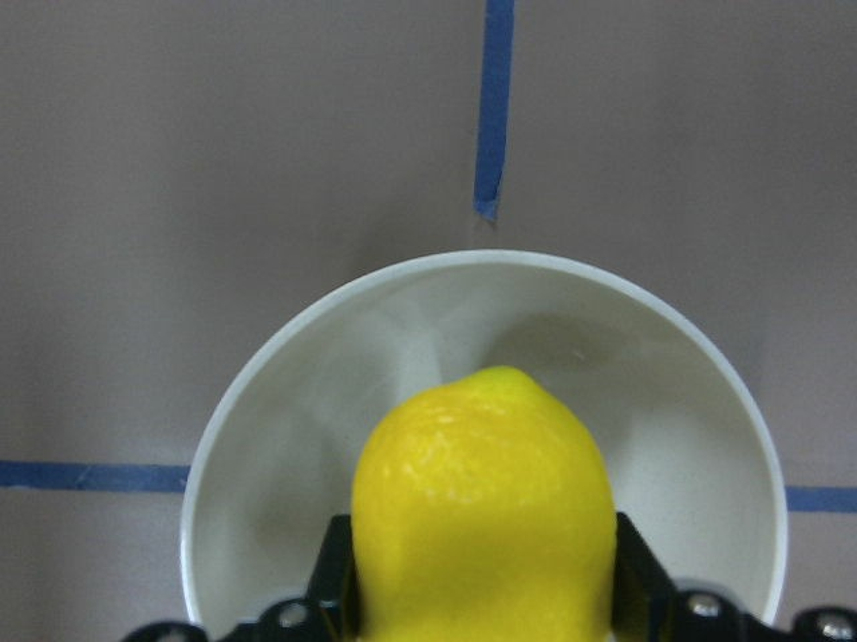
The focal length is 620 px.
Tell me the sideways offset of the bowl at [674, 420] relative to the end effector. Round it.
right 6 centimetres
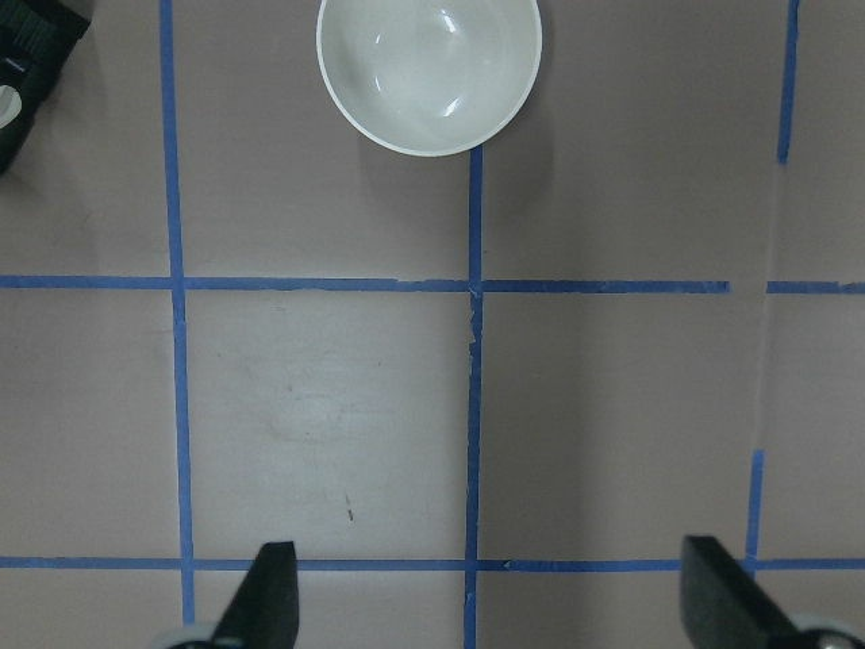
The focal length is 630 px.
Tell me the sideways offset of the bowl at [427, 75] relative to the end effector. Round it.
left 2 centimetres
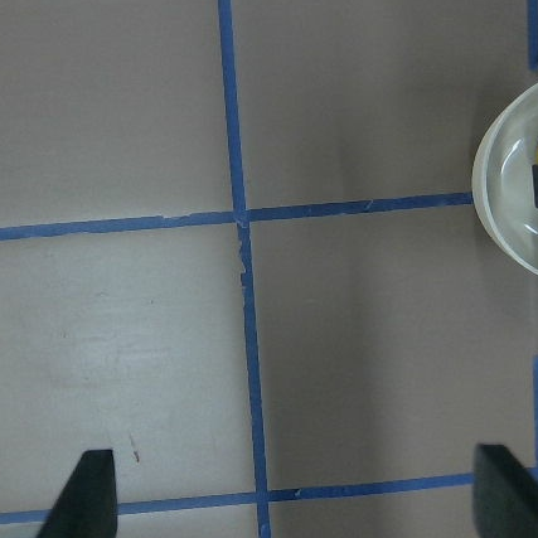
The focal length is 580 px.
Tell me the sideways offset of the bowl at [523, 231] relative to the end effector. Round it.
right 21 centimetres
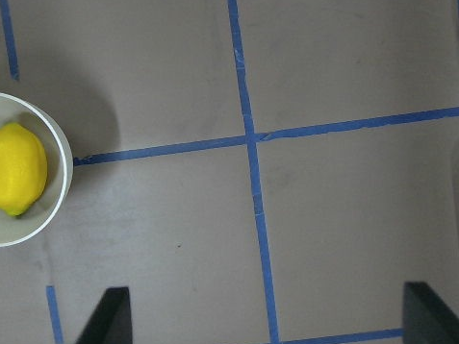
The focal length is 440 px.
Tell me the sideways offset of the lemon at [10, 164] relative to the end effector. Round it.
left 23 centimetres
